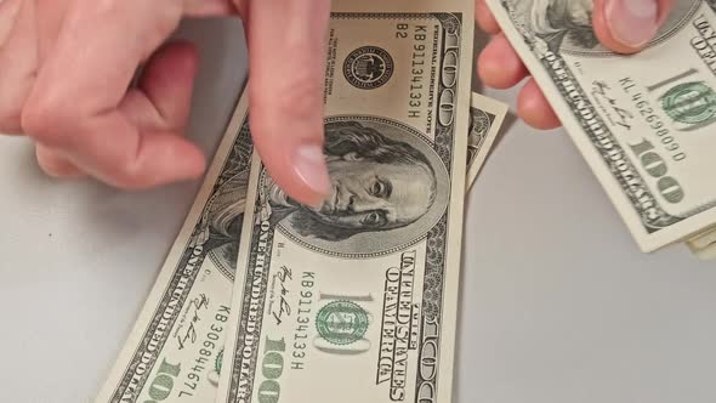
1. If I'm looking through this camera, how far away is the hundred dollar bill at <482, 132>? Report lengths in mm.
418 mm
